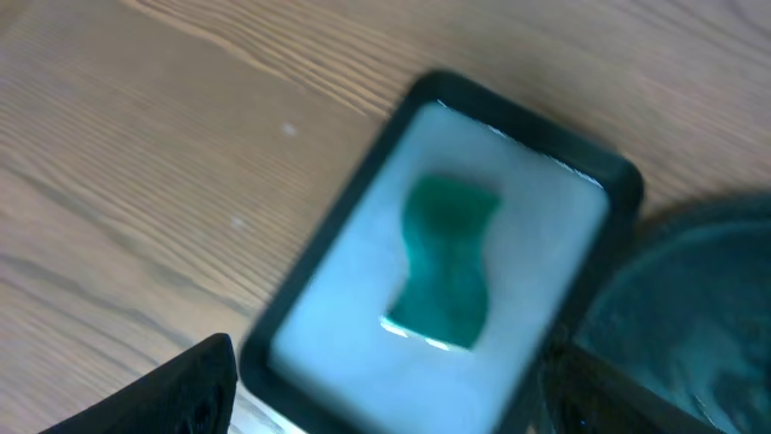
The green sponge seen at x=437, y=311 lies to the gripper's right.
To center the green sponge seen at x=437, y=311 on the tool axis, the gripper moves 33 millimetres to the right and 102 millimetres down.
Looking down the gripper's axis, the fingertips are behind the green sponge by 140 millimetres.
